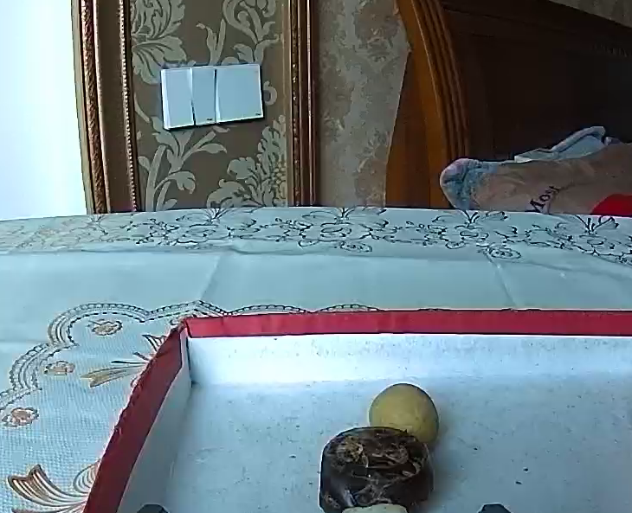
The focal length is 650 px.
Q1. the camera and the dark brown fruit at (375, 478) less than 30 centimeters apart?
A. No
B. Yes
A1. B

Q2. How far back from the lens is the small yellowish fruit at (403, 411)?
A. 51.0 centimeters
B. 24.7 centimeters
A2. B

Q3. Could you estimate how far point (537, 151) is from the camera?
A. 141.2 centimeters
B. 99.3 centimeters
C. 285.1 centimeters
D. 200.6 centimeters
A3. A

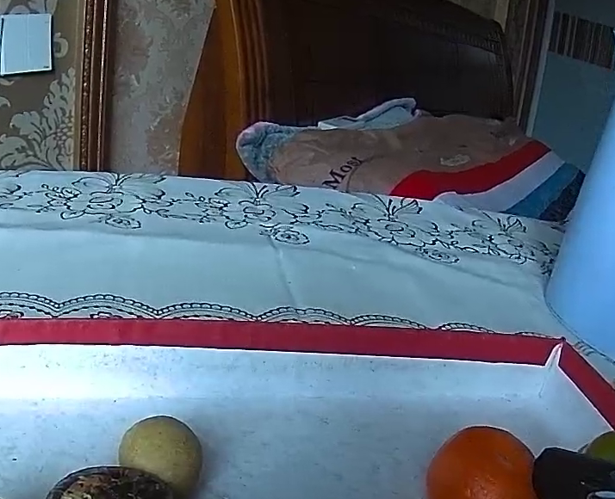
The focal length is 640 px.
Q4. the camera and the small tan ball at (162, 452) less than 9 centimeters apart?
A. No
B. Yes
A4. A

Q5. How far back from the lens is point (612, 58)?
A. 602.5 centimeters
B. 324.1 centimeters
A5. B

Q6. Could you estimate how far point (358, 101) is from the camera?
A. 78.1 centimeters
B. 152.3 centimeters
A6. B

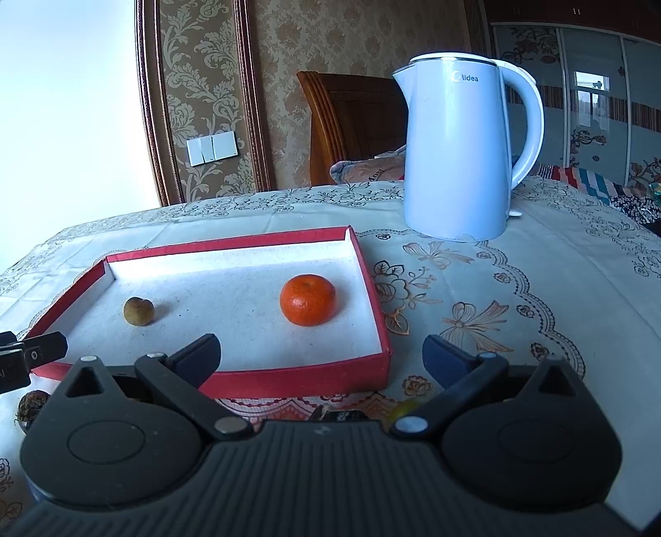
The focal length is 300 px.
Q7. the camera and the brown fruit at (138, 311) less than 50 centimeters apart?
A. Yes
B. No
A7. A

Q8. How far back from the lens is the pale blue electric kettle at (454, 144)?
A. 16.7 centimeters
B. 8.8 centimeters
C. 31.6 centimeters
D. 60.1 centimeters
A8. C

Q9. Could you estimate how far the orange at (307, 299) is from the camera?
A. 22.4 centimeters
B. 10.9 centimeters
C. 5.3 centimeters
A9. A

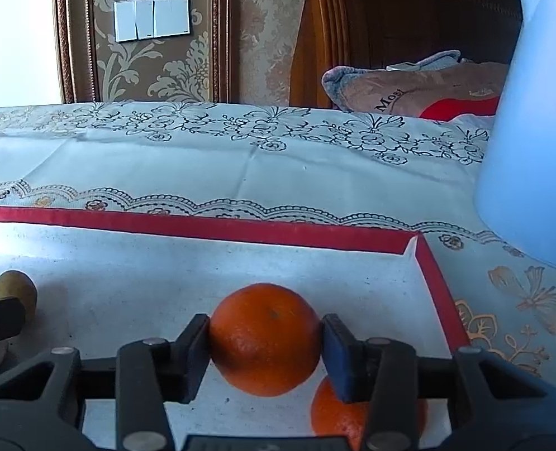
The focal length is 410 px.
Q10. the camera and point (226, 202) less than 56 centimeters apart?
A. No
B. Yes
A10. B

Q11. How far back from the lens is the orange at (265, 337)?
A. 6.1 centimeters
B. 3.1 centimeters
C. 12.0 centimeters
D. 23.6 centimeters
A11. C

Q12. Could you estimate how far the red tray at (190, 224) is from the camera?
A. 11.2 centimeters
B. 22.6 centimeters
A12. B

